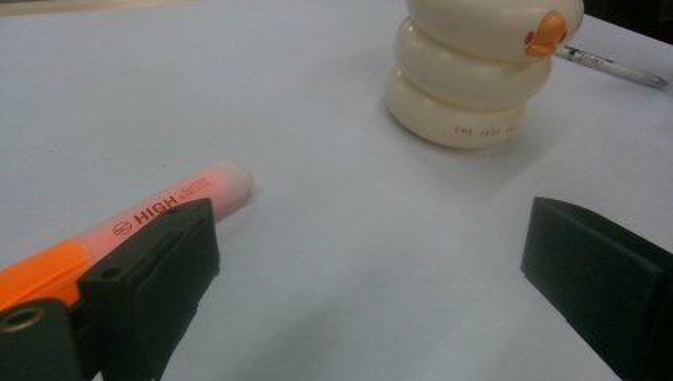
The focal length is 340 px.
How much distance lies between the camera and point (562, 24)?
172 mm

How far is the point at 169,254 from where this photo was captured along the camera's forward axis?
68 millimetres

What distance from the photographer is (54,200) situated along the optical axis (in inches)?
6.70

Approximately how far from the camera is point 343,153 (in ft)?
0.727

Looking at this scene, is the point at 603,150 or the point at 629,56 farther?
the point at 629,56

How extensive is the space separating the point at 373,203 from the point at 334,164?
0.037m

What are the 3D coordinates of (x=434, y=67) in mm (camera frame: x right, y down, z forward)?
(58, -72, 202)

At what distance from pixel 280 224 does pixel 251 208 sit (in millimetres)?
18

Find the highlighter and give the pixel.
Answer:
[170, 200]

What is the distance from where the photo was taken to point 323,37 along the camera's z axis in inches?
13.36

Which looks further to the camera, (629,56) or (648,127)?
(629,56)

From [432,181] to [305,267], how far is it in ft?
0.326

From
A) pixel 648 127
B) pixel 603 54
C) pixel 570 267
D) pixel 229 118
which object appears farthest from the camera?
pixel 603 54

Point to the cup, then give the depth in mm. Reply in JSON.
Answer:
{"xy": [467, 81], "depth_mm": 197}

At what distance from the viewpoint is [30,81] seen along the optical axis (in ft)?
0.766

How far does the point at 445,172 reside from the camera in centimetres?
22.0

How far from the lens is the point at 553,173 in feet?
0.765

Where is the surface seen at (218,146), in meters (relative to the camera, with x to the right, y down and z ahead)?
(-0.072, -0.026, 0.211)

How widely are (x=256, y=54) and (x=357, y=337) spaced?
0.249 metres
